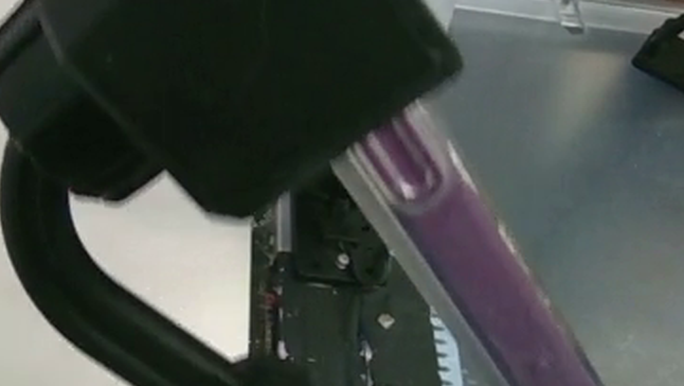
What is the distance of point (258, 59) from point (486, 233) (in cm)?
3.3

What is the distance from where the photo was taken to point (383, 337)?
1.908 feet

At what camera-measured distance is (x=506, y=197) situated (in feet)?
2.325

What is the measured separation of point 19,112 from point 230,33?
1.60 inches

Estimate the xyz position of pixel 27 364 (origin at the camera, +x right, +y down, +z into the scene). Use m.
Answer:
(-0.202, 0.109, 0.496)

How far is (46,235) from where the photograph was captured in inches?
4.31

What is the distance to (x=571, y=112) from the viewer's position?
2.634 ft

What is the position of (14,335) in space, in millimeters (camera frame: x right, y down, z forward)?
(-215, 93, 505)

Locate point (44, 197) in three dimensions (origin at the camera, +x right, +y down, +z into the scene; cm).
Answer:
(-4.0, 0.0, 10.6)

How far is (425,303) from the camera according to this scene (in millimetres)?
610

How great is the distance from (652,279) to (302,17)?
0.672 metres

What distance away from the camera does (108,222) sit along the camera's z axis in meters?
0.589

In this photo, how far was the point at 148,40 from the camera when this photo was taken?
6.4cm

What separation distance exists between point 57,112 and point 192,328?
47.2 centimetres

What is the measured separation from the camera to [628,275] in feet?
2.243

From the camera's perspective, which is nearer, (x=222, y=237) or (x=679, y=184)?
(x=222, y=237)

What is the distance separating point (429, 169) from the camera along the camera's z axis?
0.083m

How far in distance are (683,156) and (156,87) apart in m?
0.795

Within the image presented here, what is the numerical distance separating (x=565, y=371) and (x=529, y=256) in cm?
58.7
